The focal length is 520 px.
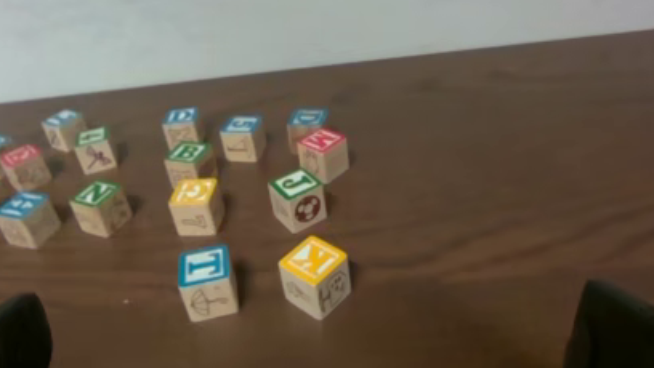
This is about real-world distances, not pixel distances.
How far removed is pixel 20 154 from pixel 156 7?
0.225 meters

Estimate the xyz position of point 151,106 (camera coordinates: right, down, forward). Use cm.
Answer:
(-19.7, -8.8, 57.2)

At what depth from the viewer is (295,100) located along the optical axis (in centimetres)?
54.5

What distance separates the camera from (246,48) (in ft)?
1.957

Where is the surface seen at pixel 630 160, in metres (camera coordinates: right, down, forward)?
(0.229, -0.018, 0.403)

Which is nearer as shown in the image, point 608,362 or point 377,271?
point 608,362

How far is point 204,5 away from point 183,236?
0.994 ft

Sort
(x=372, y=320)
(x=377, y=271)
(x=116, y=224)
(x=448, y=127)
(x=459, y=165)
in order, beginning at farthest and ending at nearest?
1. (x=448, y=127)
2. (x=459, y=165)
3. (x=116, y=224)
4. (x=377, y=271)
5. (x=372, y=320)

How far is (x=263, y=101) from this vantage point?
0.550 metres

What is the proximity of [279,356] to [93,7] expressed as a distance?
1.525ft

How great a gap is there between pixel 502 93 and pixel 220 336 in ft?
1.176

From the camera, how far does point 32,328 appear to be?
3.44 inches

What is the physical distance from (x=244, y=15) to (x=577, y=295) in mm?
437

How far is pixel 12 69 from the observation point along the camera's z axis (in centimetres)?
60.2

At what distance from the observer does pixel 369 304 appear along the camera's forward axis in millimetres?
315

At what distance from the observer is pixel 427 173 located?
41.7 centimetres

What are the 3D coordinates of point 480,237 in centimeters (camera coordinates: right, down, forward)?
(10.1, 3.5, 35.2)

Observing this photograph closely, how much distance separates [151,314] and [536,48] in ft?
1.625

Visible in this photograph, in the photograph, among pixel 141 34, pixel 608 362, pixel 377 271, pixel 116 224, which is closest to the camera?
pixel 608 362

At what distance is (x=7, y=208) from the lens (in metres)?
0.379

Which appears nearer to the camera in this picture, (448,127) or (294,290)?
(294,290)

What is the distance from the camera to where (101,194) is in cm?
38.2

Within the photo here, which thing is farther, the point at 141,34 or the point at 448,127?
the point at 141,34
